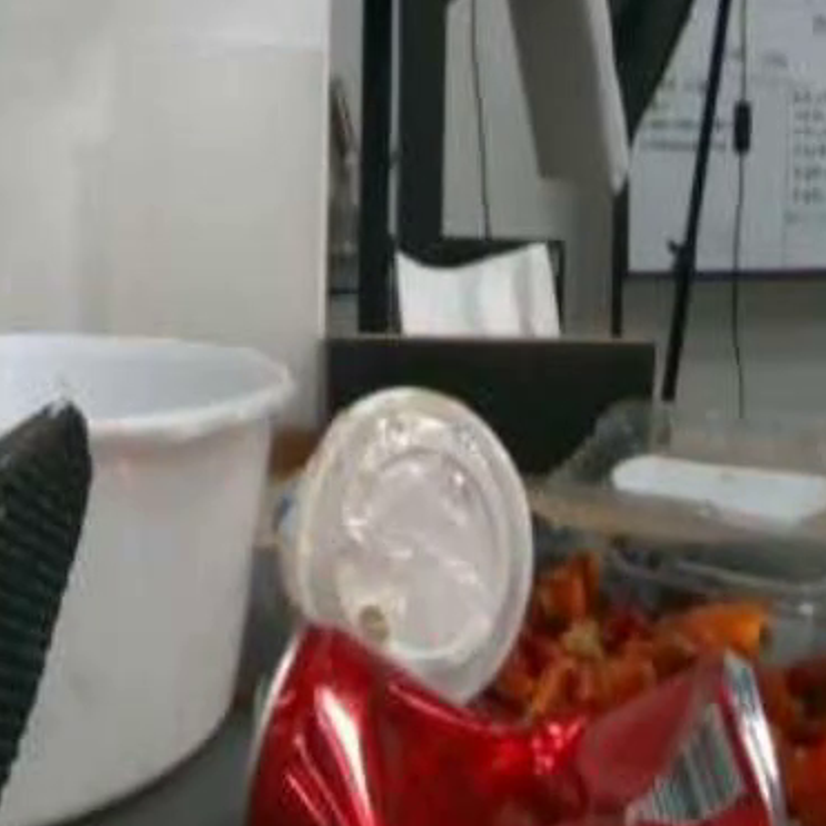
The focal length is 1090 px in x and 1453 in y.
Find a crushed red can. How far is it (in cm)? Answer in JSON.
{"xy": [413, 813], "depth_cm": 27.2}
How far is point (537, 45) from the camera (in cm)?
142.2
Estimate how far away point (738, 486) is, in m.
0.579
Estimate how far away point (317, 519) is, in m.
0.368
